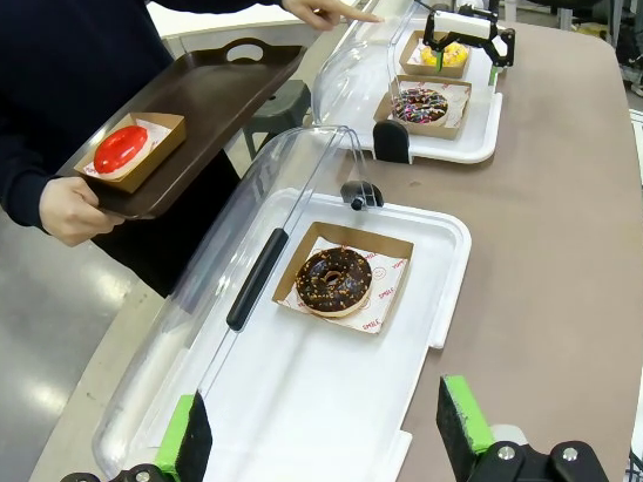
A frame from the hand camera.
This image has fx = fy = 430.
the chocolate donut at column 333, row 282/the dark tray at column 209, row 88 farther from lens ... The dark tray.
required jaw opening for the chocolate donut at column 333, row 282 ... 92 millimetres.
direct distance the dark tray at column 209, row 88–the white tray at column 308, row 394 ... 476 millimetres.
depth to the white tray at column 308, row 394 ... 469 millimetres.
